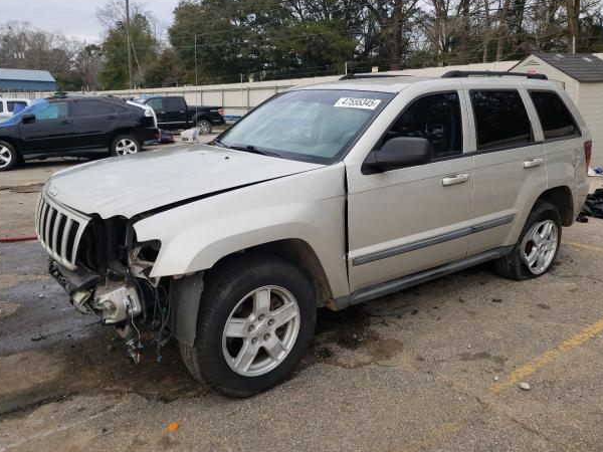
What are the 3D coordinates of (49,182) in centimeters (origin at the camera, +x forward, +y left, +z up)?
(371, 172, 30)

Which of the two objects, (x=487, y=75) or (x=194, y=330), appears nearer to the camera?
(x=194, y=330)

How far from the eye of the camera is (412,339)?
3927 millimetres

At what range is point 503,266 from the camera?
499cm

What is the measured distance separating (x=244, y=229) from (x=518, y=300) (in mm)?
2837

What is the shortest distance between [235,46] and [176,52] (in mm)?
9722

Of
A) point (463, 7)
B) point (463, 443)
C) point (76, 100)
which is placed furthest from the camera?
point (463, 7)

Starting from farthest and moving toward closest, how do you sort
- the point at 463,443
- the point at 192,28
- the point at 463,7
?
the point at 192,28 > the point at 463,7 > the point at 463,443

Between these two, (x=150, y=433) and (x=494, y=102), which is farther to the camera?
(x=494, y=102)

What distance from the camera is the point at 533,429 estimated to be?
290 centimetres

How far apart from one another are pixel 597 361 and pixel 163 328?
2.85 m

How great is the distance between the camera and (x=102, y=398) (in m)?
3.18

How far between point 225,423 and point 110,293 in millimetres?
938

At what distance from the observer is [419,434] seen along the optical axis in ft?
9.37

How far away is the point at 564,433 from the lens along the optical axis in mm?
2866

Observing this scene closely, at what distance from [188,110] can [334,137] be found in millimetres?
19685

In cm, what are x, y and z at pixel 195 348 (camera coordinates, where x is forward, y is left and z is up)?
(289, 57, -65)

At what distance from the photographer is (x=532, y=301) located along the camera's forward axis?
4.59m

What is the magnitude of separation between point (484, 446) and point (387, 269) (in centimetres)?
129

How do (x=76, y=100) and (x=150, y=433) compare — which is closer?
(x=150, y=433)

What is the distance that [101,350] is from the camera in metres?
3.76

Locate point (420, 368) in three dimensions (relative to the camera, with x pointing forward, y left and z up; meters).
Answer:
(3.51, -0.78, -0.93)

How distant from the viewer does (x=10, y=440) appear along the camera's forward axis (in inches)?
110
